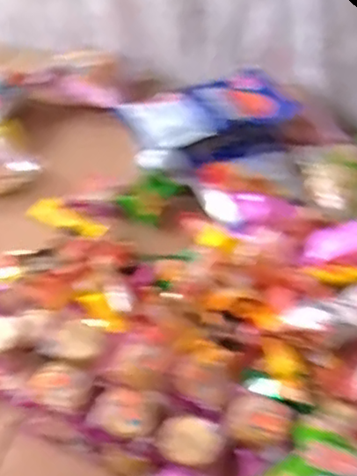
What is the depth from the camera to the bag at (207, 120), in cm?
72.5
